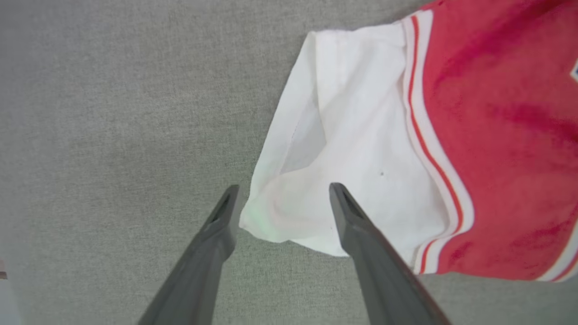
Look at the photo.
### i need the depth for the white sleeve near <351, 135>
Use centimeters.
Estimated at 14.8cm.

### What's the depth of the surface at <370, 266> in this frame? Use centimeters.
About 6.6cm.

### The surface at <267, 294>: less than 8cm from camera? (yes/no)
no

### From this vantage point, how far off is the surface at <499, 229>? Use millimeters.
I'd estimate 151mm.

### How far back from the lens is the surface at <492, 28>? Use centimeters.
Its depth is about 13.9cm.

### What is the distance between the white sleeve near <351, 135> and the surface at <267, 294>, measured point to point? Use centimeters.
Approximately 13.0cm.

